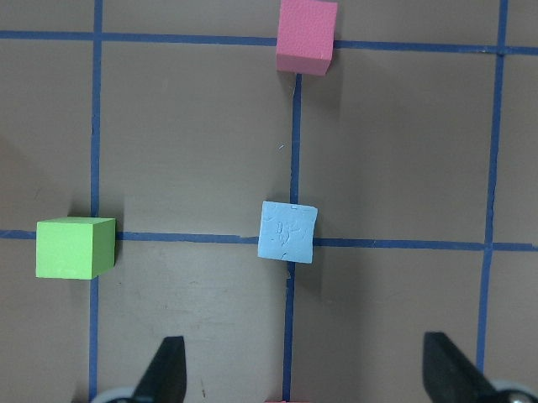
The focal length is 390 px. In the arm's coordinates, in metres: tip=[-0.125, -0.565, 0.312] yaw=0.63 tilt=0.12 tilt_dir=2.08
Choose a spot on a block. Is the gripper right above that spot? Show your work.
Block: pixel (73, 245)
Spot straight below the gripper: (281, 257)
Error right in the picture: about -0.221 m
Error up in the picture: about 0.018 m
Picture right, in the arm's axes = (cos(yaw), sin(yaw)) = (cos(0.63), sin(0.63)) = (0.808, 0.589)
Picture up, in the arm's axes = (-sin(yaw), cos(yaw)) = (-0.589, 0.808)
Move = error right * picture right + error up * picture up = -0.221 * (0.808, 0.589) + 0.018 * (-0.589, 0.808) = (-0.189, -0.116) m
Goal = tip + move = (-0.125, -0.565) + (-0.189, -0.116) = (-0.314, -0.681) m
Distance to move = sqrt((-0.189)^2 + (-0.116)^2) = 0.222 m
Lined up (within 0.02 m)? 0.222 >= 0.02, so no
